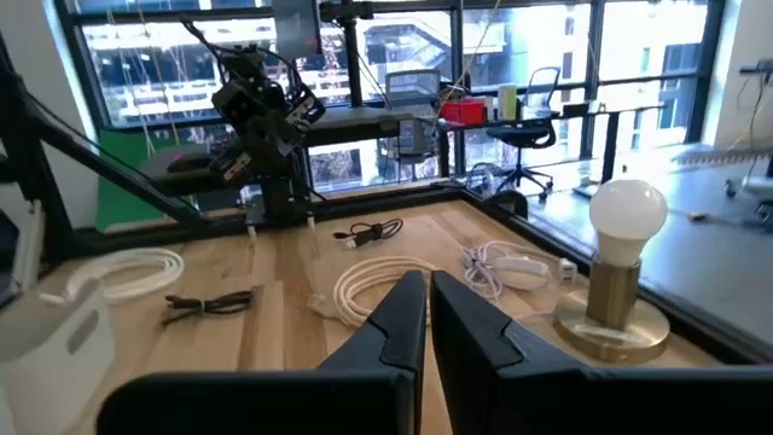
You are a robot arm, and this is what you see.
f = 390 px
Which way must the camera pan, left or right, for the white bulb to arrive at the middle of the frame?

right

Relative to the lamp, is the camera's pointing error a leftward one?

yes

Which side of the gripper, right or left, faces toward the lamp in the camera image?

right

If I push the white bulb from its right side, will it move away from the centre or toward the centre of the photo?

toward the centre

